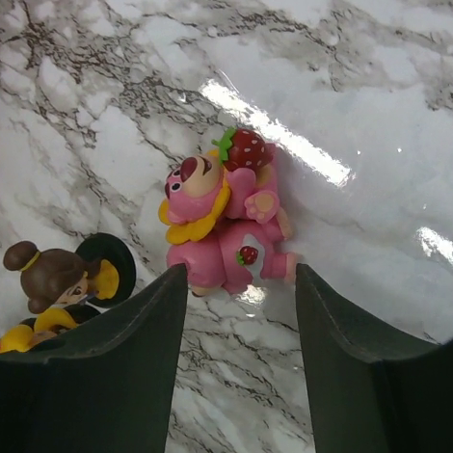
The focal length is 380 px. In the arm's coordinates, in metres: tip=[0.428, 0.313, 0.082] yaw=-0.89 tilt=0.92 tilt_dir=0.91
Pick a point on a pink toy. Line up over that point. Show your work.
Pink toy: pixel (226, 226)
Going straight down, the gripper lands at: (260, 266)
Offset right in the image ≈ -0.018 m
Offset up in the image ≈ 0.019 m
Image right, in the arm's axes = (cos(yaw), sin(yaw)) = (cos(-0.89), sin(-0.89)) = (0.629, -0.777)
Image up, in the arm's axes = (-sin(yaw), cos(yaw)) = (0.777, 0.629)
Move = offset right · image right + offset up · image up = -0.018 · (0.629, -0.777) + 0.019 · (0.777, 0.629) = (0.003, 0.026) m
New position = tip + move = (0.428, 0.313) + (0.003, 0.026) = (0.431, 0.339) m
Length of the move = √(0.003² + 0.026²) = 0.026 m
Lined up to begin with (within 0.02 m)? 0.026 ≥ 0.02, so no
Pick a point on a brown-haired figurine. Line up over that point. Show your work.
Brown-haired figurine: pixel (51, 275)
Going straight down, the gripper lands at: (260, 266)
Offset right in the image ≈ -0.100 m
Offset up in the image ≈ -0.004 m
Image right, in the arm's axes = (cos(yaw), sin(yaw)) = (cos(-0.89), sin(-0.89)) = (0.629, -0.777)
Image up, in the arm's axes = (-sin(yaw), cos(yaw)) = (0.777, 0.629)
Move = offset right · image right + offset up · image up = -0.100 · (0.629, -0.777) + (-0.004) · (0.777, 0.629) = (-0.066, 0.075) m
New position = tip + move = (0.428, 0.313) + (-0.066, 0.075) = (0.362, 0.388) m
Length of the move = √((-0.066)² + 0.075²) = 0.100 m
Lined up to begin with (within 0.02 m)? 0.100 ≥ 0.02, so no
